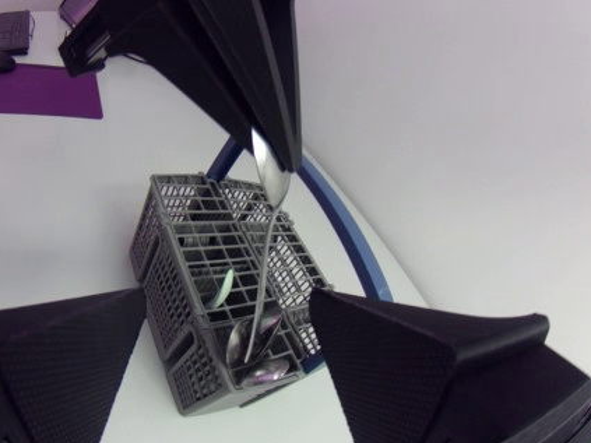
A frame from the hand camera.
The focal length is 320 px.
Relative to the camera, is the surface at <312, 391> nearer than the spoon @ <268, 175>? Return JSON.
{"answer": false}

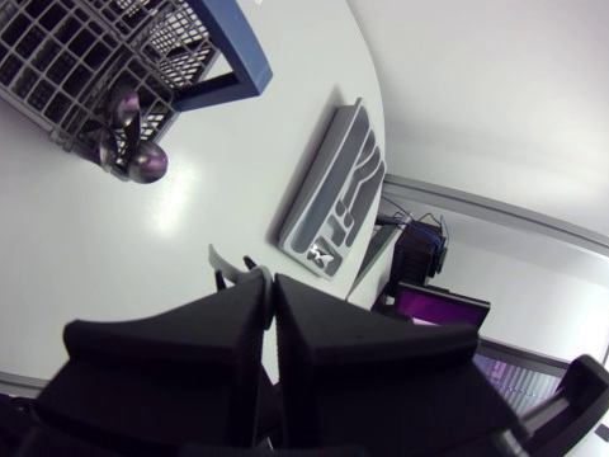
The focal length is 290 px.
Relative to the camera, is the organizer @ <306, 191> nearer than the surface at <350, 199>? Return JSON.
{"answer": true}

